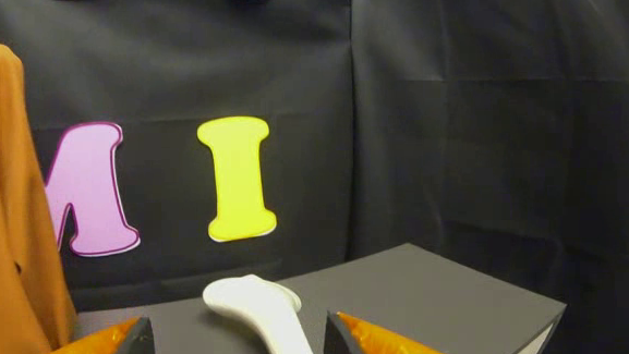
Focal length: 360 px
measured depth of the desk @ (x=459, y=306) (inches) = 15.1
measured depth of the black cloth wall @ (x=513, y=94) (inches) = 27.7
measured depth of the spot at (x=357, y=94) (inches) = 39.8
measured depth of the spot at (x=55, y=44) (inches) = 22.0
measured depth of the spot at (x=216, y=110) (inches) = 31.1
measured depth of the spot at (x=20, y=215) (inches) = 9.4
